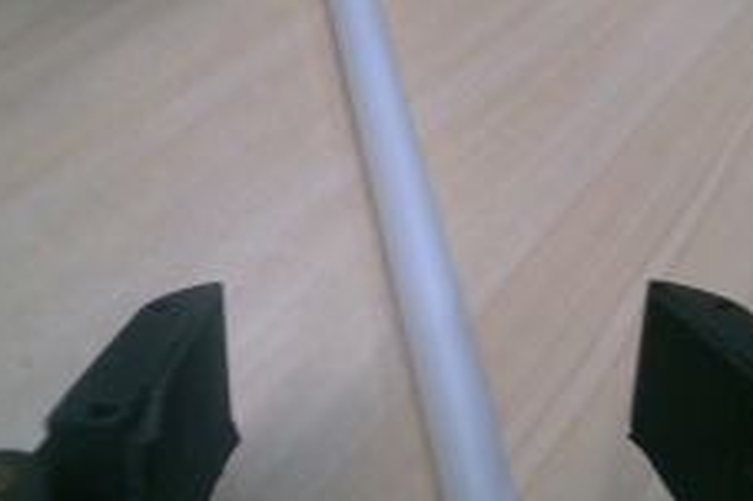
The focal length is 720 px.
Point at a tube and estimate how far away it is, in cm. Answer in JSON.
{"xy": [416, 243], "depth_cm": 15.2}
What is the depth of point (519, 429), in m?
0.140
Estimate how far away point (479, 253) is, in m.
0.159
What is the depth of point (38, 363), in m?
0.128
